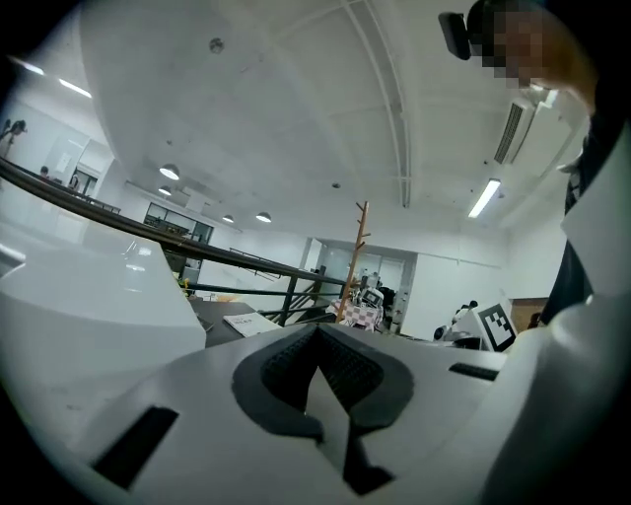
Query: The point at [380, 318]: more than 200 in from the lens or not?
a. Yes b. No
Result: b
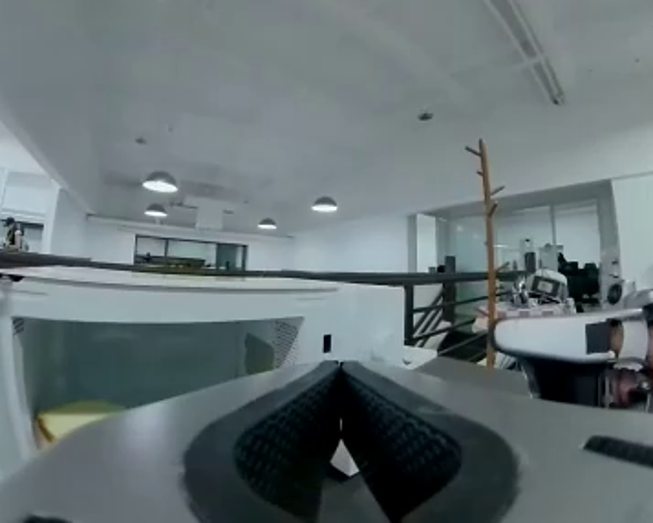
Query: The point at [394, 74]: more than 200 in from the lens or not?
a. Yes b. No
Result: b
